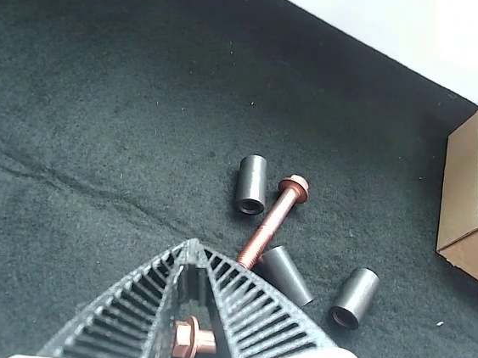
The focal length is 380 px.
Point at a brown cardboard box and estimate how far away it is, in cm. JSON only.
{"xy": [472, 248], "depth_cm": 26.4}
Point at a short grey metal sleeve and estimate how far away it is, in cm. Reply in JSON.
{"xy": [250, 200], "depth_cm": 21.9}
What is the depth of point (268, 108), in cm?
28.8
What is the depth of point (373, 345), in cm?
21.8
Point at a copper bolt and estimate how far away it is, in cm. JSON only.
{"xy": [293, 187], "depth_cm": 23.9}
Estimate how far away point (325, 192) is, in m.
0.266
